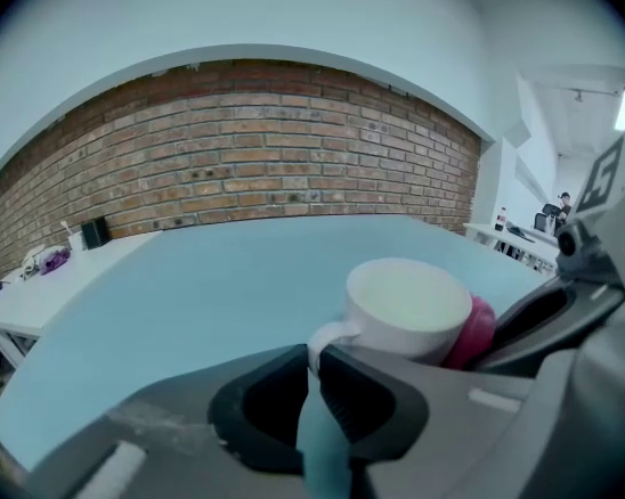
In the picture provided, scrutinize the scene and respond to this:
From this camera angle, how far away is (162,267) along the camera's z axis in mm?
299

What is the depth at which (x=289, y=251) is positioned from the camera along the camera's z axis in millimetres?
391

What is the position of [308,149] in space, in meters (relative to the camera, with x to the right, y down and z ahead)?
(-0.014, -0.403, 0.641)

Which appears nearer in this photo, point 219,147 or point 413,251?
point 413,251

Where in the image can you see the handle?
(323,337)

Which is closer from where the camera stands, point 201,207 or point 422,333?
point 422,333

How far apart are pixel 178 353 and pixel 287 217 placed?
63.8 centimetres

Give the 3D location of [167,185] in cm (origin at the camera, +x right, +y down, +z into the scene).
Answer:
(-55.4, -25.5, 51.9)

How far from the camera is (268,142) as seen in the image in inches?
23.14

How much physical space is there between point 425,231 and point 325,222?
0.381 m

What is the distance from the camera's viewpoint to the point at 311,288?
0.843ft

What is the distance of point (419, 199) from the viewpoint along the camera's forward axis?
88.6cm

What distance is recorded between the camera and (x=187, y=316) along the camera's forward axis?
18.2 centimetres

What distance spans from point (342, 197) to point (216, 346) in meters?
0.734

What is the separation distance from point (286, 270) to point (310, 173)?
51.4 cm

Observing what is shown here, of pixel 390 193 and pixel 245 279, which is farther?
pixel 390 193

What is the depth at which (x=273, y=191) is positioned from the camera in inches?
26.11

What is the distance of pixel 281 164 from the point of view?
63.3 centimetres
